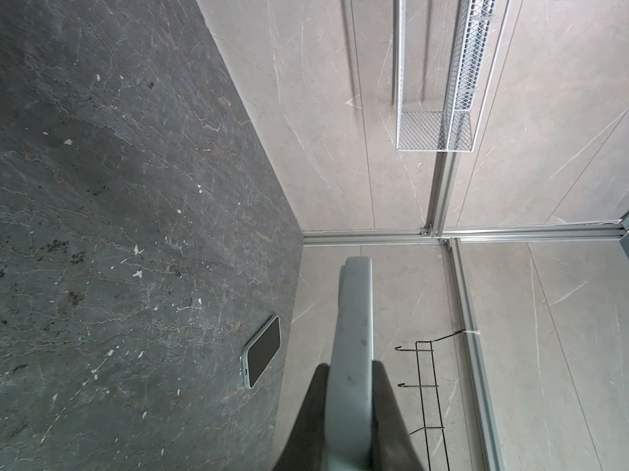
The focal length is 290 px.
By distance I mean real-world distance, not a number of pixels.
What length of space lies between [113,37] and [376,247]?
76.1 centimetres

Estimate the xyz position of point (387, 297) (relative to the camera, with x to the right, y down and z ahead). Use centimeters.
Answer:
(21.6, 16.6, 82.3)

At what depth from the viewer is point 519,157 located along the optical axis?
591 mm

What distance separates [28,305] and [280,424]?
24.95 inches

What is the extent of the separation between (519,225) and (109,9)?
97.4cm

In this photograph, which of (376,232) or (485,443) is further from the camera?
(376,232)

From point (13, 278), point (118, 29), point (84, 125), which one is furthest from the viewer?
point (118, 29)

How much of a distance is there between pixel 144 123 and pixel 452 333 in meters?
0.764

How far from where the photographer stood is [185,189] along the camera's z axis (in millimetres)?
403

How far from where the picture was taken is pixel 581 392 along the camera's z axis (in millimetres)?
597

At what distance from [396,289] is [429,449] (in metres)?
0.359

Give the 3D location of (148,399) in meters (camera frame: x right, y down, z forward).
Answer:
(-0.178, 0.167, 0.347)

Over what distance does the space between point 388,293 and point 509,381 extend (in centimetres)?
35.1

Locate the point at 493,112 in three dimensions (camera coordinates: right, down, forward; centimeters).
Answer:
(35.5, -22.8, 51.7)

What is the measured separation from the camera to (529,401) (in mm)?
617

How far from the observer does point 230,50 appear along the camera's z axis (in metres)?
0.499

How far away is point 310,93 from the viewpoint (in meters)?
0.548

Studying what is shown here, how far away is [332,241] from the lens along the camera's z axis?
937 mm

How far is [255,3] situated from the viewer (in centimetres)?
44.0

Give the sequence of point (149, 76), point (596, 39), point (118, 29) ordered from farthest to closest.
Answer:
point (596, 39), point (149, 76), point (118, 29)

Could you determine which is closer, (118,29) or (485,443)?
(118,29)

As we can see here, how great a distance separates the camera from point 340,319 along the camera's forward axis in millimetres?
90
